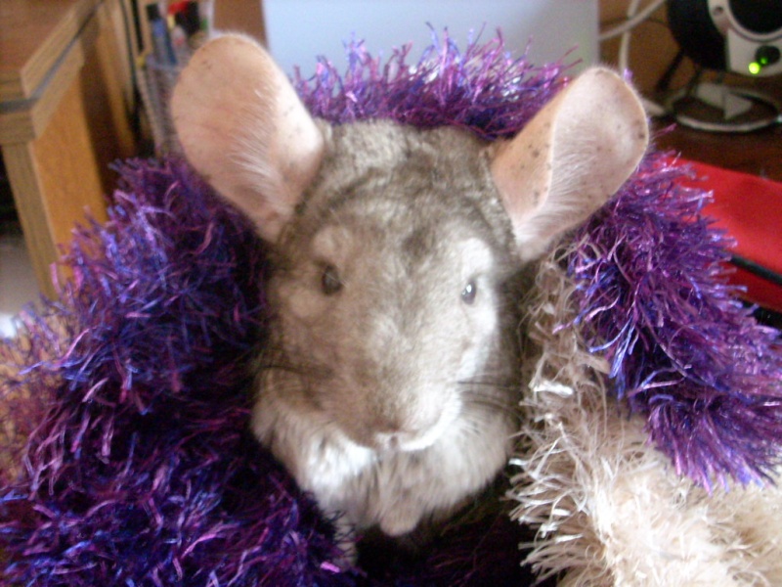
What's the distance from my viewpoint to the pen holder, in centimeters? 61.9 centimeters
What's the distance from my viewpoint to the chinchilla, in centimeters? 34.2 centimeters
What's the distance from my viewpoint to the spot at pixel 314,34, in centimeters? 65.0 centimeters
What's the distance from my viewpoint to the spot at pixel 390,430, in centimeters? 32.9 centimeters
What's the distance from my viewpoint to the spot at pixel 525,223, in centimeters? 38.3 centimeters
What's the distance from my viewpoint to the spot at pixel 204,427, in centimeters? 37.2 centimeters
